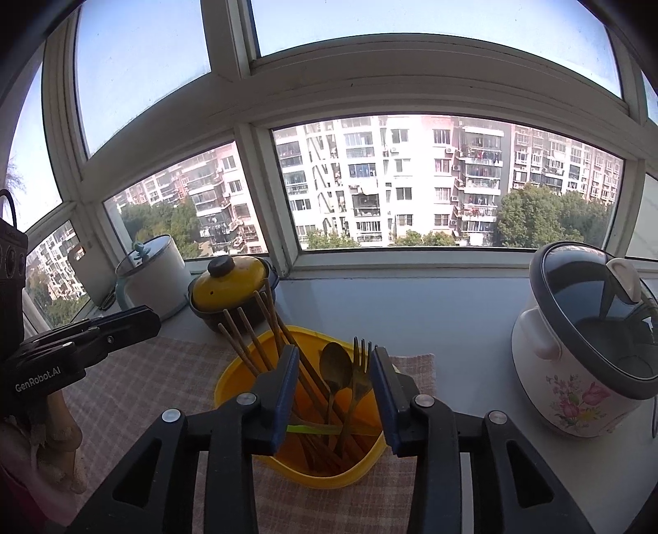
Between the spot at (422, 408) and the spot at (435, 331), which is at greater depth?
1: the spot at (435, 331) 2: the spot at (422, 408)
1

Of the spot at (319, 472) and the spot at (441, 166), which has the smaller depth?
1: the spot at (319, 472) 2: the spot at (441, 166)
1

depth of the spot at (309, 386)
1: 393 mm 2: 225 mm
2

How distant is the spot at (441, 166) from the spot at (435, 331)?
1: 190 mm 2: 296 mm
2

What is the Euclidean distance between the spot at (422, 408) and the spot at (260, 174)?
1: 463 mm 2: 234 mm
1

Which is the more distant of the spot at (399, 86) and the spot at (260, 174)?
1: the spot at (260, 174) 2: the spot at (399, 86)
1

